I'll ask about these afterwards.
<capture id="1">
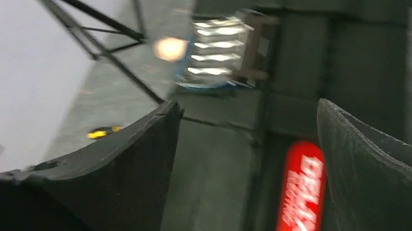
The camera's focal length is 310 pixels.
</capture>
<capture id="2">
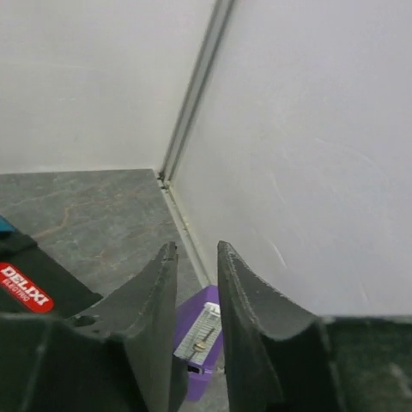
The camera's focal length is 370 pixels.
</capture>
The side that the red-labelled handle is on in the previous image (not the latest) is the right.
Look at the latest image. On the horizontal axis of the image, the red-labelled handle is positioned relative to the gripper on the left.
